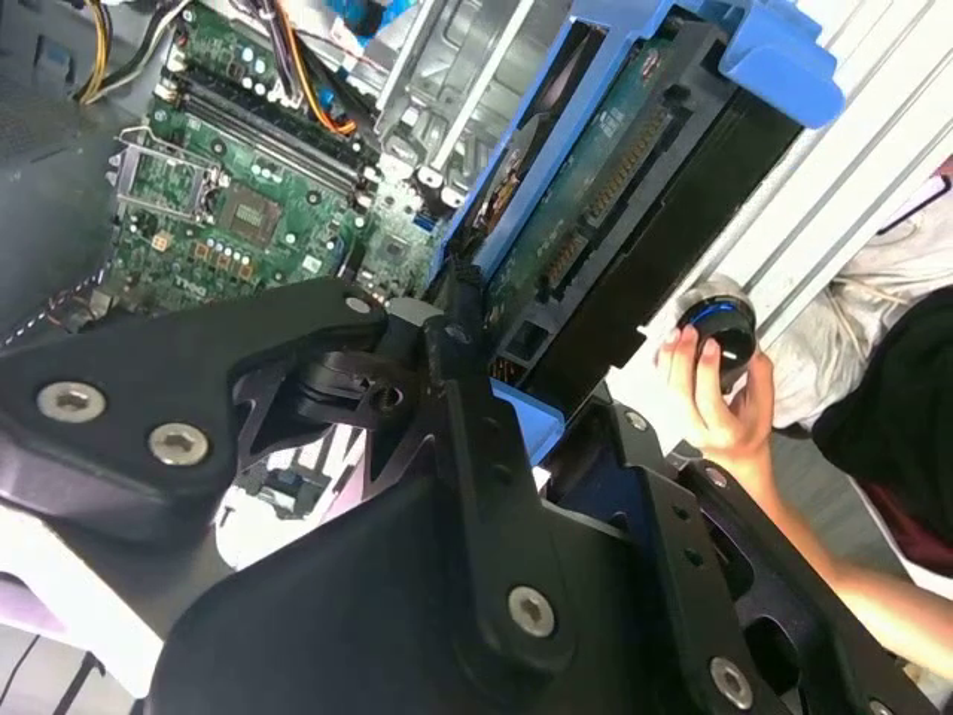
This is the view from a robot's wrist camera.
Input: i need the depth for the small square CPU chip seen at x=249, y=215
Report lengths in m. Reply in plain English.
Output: Along the camera's viewing axis, the small square CPU chip seen at x=249, y=215 is 0.453 m out.
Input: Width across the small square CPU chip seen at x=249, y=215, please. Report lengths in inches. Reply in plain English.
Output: The breadth of the small square CPU chip seen at x=249, y=215 is about 1.6 in.
